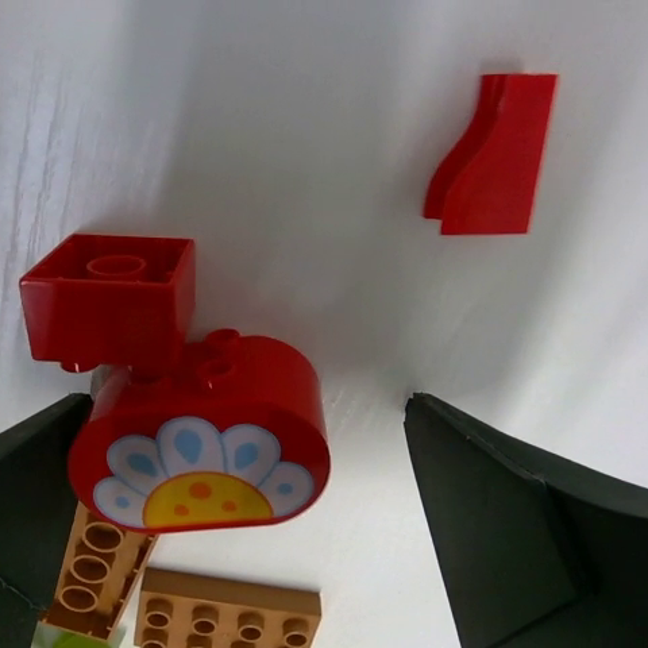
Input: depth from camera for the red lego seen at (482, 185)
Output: about 11.0 cm
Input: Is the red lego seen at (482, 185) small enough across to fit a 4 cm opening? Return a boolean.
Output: true
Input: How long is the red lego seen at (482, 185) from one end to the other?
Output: about 3.1 cm
